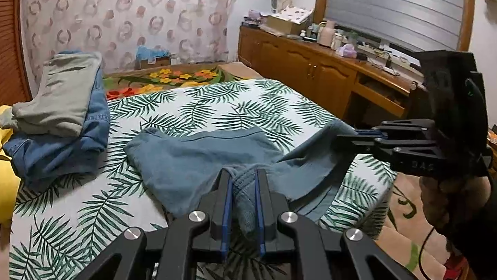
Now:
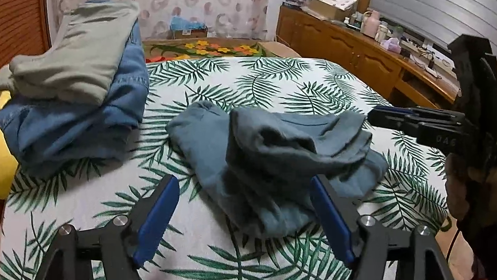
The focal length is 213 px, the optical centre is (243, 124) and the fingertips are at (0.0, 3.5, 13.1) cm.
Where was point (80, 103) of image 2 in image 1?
[65, 136]
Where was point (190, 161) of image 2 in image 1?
[139, 170]
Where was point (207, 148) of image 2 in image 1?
[150, 161]
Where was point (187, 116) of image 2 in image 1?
[138, 140]
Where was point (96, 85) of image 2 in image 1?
[74, 123]
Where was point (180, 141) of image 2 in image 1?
[133, 157]
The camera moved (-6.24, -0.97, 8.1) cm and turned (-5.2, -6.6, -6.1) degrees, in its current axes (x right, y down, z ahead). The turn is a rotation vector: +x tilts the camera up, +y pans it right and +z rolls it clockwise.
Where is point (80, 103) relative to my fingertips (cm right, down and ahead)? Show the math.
Same point in image 1: (65, 136)
Lens distortion: too large to triangulate
Depth ≈ 14.2 cm
Right of the camera ≈ -14.0 cm
Down from the camera ≈ -1.8 cm
Offset = (right, down, depth) - fingertips = (-14.0, -1.8, 14.2) - (0.0, 3.5, 13.1) = (-14.0, -5.3, 1.1) cm
Between the fingers? no
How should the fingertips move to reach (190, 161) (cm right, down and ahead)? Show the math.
Same point in image 1: (139, 170)
Lens distortion: too large to triangulate
Depth ≈ 18.6 cm
Right of the camera ≈ -4.8 cm
Down from the camera ≈ 3.3 cm
Offset = (right, down, depth) - fingertips = (-4.8, 3.3, 18.6) - (0.0, 3.5, 13.1) = (-4.8, -0.2, 5.5) cm
Between the fingers? no
